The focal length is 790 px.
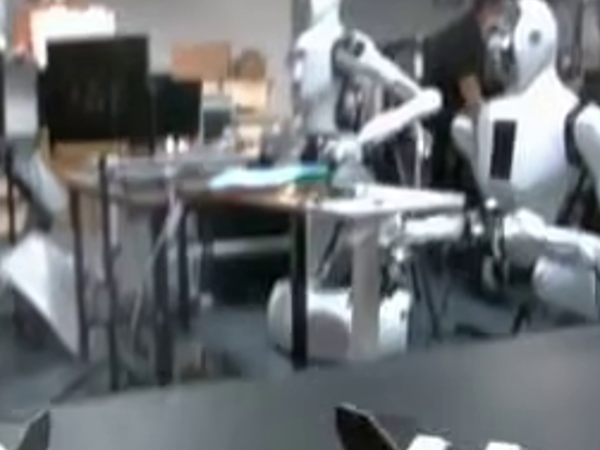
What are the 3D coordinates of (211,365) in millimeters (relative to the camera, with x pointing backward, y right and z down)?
(-3145, -364, 563)

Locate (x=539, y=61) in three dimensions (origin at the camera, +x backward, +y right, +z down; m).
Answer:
(-2.138, 0.594, -0.416)

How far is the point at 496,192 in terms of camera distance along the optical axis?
220.5cm

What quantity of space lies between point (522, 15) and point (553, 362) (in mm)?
1498

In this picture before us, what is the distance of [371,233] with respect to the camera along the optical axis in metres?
1.95

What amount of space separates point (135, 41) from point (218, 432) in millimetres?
1823

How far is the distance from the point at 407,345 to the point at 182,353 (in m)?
0.94

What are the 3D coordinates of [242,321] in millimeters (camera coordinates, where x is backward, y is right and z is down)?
(-3796, -289, 467)

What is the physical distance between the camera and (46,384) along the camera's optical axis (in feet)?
9.59

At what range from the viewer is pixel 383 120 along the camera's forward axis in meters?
2.94

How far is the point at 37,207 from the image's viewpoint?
12.840ft

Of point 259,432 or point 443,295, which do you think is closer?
point 259,432

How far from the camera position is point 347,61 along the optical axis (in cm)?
298.2

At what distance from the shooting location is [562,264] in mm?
1879

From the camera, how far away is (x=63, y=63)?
89.21 inches

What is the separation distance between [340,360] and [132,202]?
3.365 feet

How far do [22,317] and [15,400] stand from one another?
78.2cm

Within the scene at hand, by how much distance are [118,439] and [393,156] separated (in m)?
2.93

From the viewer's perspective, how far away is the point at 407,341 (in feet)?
11.21

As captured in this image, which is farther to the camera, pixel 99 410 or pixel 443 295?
pixel 443 295
